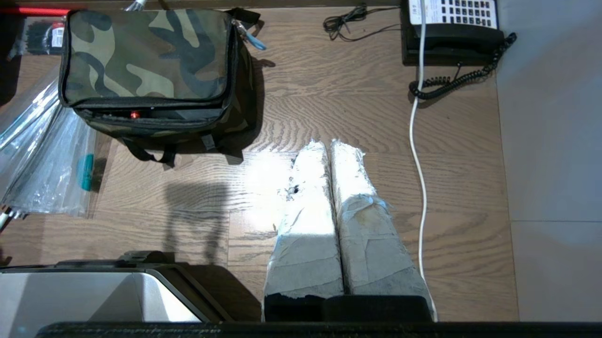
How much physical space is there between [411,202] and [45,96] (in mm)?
855

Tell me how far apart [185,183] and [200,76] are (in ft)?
0.874

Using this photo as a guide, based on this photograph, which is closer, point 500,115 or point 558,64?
point 558,64

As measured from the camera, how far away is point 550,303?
551 millimetres

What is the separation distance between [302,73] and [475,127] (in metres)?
0.424

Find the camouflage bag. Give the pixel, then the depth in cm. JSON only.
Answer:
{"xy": [148, 61], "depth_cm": 55.3}

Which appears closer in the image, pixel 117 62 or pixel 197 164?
pixel 117 62

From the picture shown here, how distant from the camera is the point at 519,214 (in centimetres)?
62.7

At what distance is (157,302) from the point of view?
0.403m

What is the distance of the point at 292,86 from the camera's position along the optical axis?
2.404 feet

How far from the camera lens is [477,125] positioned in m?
0.692

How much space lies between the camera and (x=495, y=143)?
683 mm

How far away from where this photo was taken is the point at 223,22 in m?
0.565

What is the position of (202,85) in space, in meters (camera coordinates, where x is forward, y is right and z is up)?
(0.542, -0.179, 0.154)

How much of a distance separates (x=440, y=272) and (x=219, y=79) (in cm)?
60.0

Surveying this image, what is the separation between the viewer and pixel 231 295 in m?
0.653

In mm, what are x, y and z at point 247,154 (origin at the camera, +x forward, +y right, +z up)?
(707, -128, 38)
